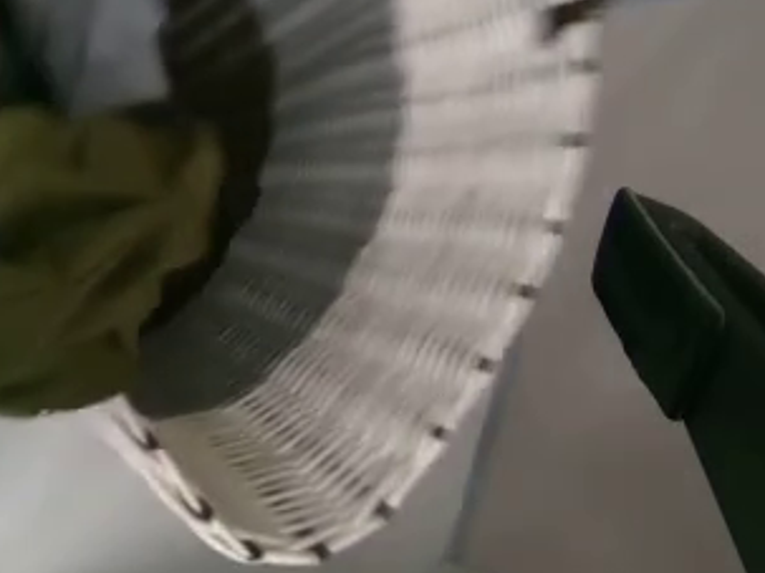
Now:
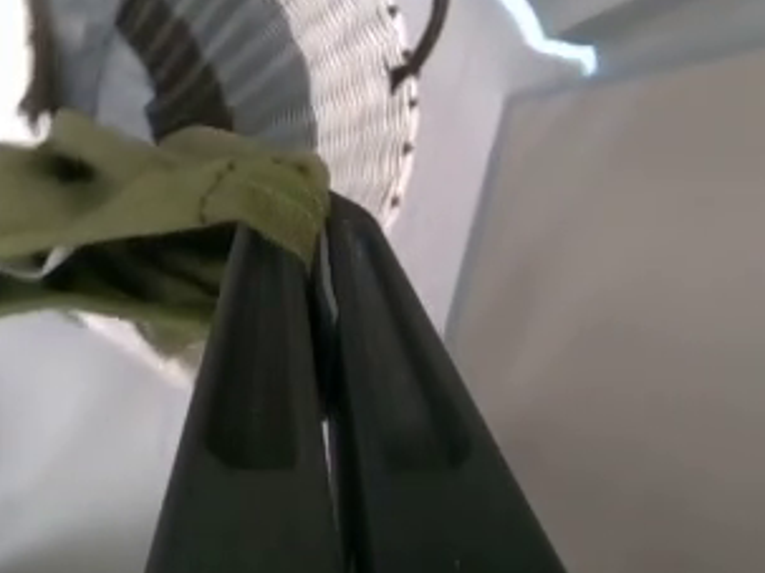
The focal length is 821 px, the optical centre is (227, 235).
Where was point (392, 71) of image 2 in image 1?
[552, 9]
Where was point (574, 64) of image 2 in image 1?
out of view
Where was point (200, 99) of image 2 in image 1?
[225, 29]
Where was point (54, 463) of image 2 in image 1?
[47, 493]
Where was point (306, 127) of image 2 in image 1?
[385, 78]
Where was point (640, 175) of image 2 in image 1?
out of view
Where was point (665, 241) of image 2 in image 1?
out of view
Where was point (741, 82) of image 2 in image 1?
out of view
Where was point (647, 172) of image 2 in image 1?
out of view
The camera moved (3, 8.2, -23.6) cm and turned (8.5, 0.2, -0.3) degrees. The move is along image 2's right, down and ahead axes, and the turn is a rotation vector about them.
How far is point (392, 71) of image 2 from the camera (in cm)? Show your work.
Same point in image 1: (552, 9)
Lens distortion: small
Corrected for the turn = (552, 9) rotated by (-8.5, -0.2, 0.3) degrees = (540, 138)
Parallax in x = 540 − 392 = 148 px
Pixels from centre = 540 − 227 = 313 px
Depth = (focal length × move right − pixels from centre × move ahead) ÷ parallax = (821 × 3 − 313 × (-23.6)) ÷ 148 = (2463 − (-7386.8)) ÷ 148 = 9849.8 ÷ 148 = 66.6 cm
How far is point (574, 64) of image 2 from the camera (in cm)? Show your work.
Same point in image 1: out of view, so can't triangulate
Depth ≈ 146.2 cm
